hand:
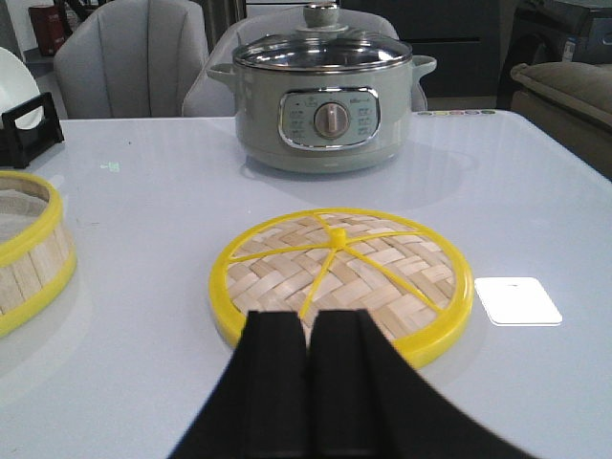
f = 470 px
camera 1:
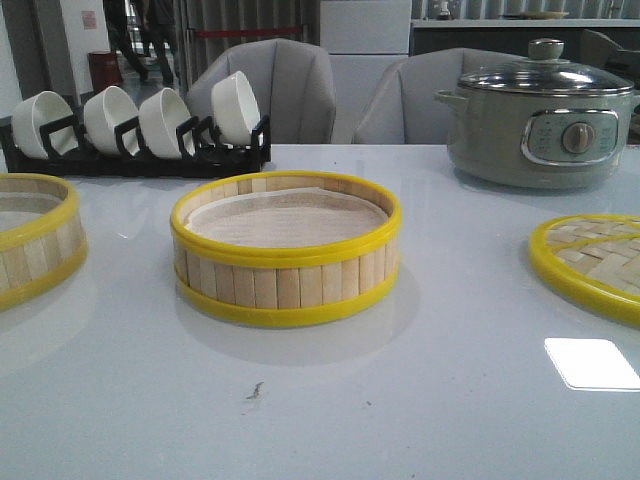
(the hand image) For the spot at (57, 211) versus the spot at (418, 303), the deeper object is the spot at (57, 211).
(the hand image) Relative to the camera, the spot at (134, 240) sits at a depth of 19 inches.
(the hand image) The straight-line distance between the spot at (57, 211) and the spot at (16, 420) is 7 inches.
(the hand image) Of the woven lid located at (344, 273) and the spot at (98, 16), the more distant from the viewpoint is the spot at (98, 16).
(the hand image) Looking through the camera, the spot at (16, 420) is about 12 inches away.
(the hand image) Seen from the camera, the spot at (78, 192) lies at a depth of 23 inches.
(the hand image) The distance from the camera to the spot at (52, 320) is 15 inches.
